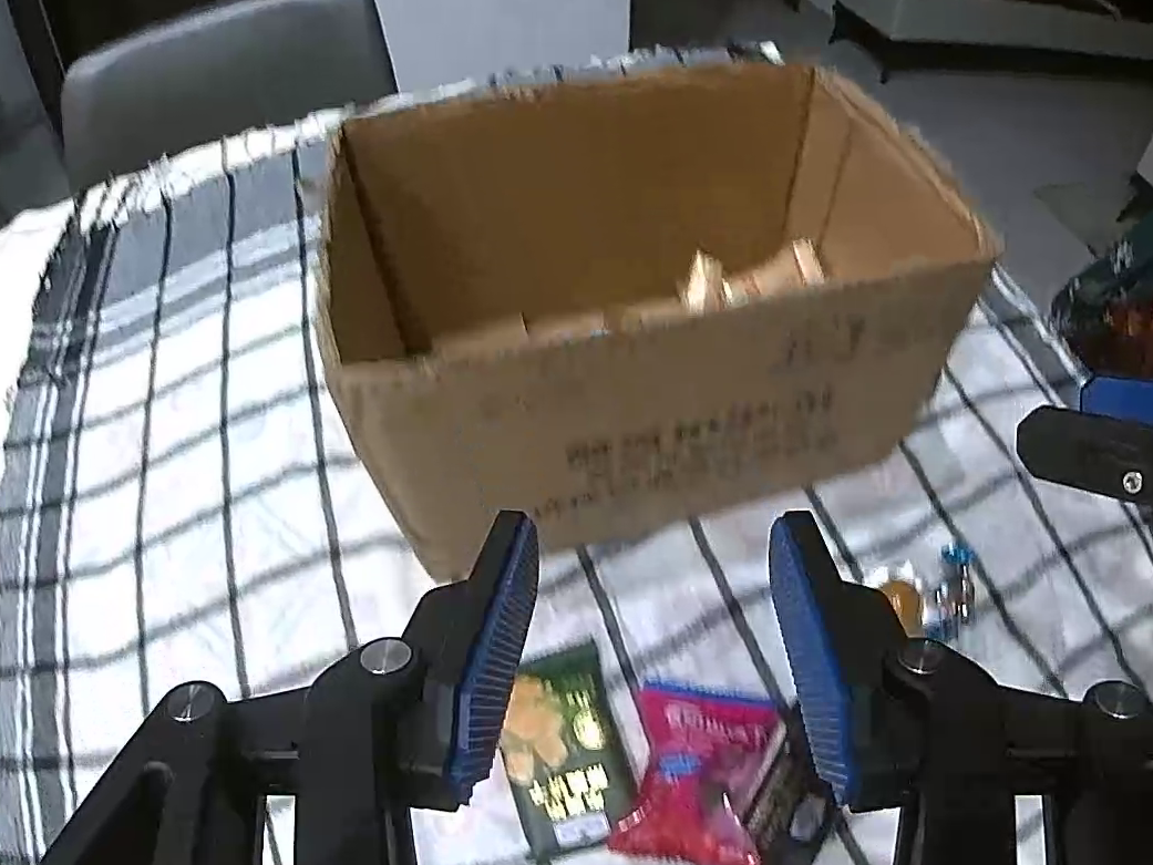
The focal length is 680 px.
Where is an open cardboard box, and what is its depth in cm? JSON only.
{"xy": [662, 380], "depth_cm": 21.1}
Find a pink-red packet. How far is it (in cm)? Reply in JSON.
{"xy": [701, 768], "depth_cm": 21.9}
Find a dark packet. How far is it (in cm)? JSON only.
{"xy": [773, 834], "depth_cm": 21.4}
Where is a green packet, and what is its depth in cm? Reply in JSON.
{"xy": [559, 745], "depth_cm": 23.4}
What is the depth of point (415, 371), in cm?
17.5
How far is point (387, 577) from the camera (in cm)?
28.4
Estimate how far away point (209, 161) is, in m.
0.500
